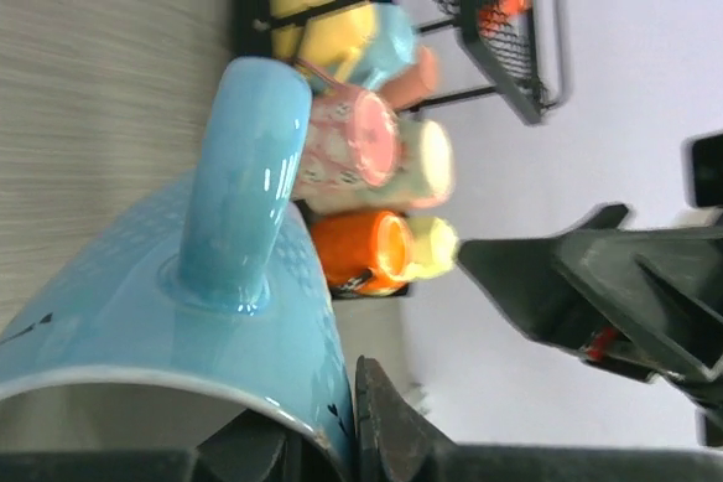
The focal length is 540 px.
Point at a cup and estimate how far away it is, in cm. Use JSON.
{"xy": [175, 335], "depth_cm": 8.6}
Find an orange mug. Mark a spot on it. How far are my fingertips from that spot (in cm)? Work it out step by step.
Where the fingertips would meet: at (331, 365), depth ≈ 14.9 cm
Orange mug: at (364, 241), depth ≈ 54.9 cm
Forward = object depth - fingertip depth = 54.9 - 14.9 = 40.0 cm
Right of the fingertips ≈ 2.8 cm
Down from the fingertips ≈ -7.9 cm
Straight-line distance = sqrt(forward^2 + right^2 + down^2) = sqrt(40.0^2 + 2.8^2 + (-7.9)^2) = 40.9 cm
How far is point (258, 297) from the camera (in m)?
0.097
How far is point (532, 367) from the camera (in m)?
0.804
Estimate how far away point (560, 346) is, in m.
0.302
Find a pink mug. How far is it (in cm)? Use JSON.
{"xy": [349, 157], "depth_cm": 45.1}
